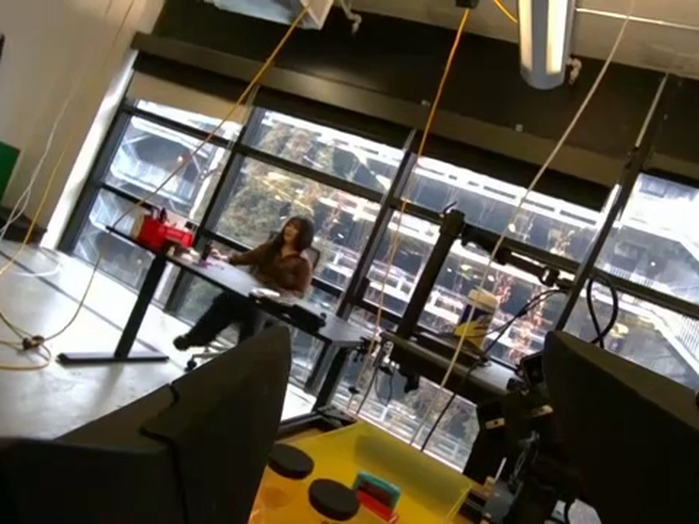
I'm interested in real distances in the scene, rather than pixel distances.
Distance, the spot at pixel (647, 271) to the spot at pixel (463, 197)? Round it.
1.3m
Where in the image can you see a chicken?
I don't see a chicken.
How much further from the camera does the spot at pixel (76, 31) appear to be than the person @ (281, 253)? Round it.
1.3m
hey which is further back, the spot at pixel (557, 125) or the spot at pixel (152, 316)
the spot at pixel (152, 316)
